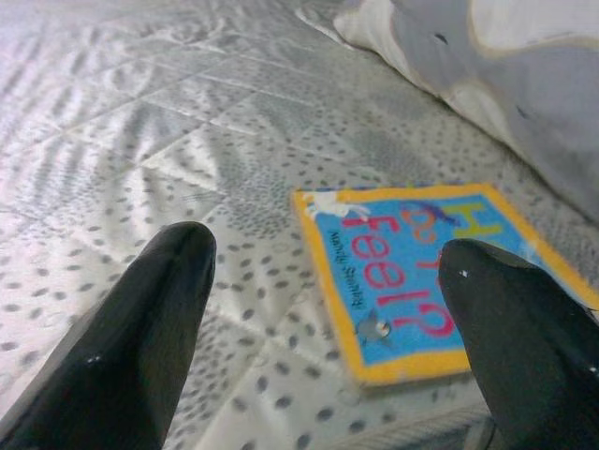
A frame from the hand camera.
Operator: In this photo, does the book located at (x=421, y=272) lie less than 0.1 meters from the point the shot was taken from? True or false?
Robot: False.
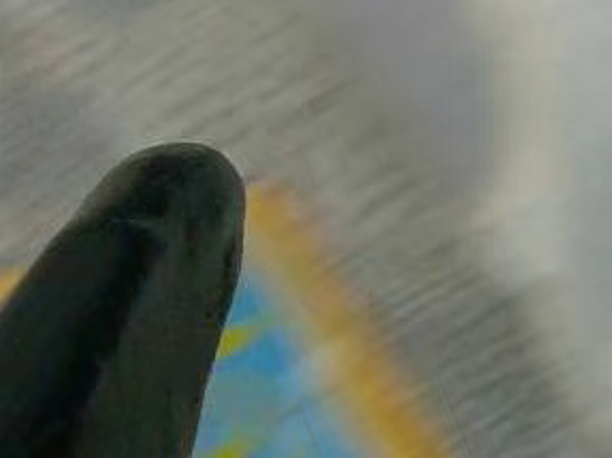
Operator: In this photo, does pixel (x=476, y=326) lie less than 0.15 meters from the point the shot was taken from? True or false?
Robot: False.
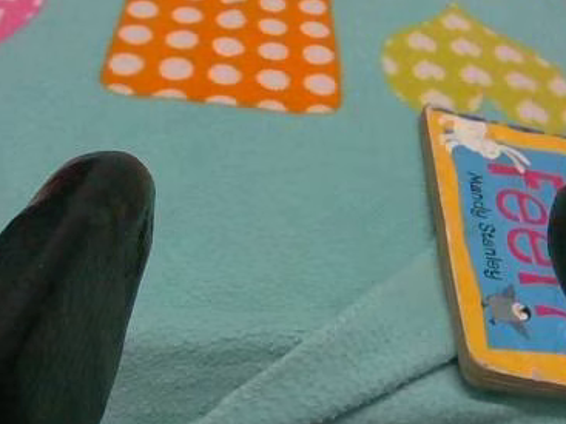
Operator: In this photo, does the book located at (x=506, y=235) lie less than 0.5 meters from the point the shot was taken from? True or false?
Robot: True.
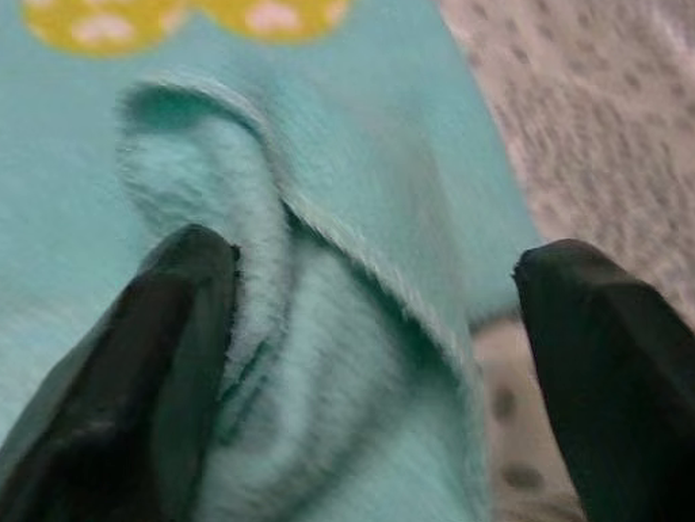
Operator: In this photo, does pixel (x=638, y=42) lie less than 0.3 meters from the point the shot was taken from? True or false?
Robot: True.
